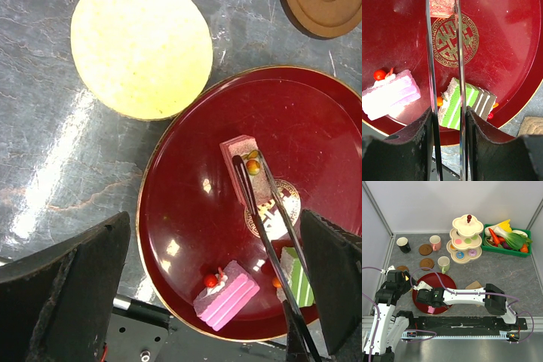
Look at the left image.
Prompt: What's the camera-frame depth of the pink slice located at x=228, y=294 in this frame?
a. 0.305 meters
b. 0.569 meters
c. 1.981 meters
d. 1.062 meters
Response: a

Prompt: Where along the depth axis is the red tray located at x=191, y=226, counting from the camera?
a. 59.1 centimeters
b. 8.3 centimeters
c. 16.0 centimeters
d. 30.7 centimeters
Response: d

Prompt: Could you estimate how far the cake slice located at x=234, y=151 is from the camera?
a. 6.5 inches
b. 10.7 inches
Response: b

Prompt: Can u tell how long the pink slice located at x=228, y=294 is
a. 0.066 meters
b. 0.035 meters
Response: a

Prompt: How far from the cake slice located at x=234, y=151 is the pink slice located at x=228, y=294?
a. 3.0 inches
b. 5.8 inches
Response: b

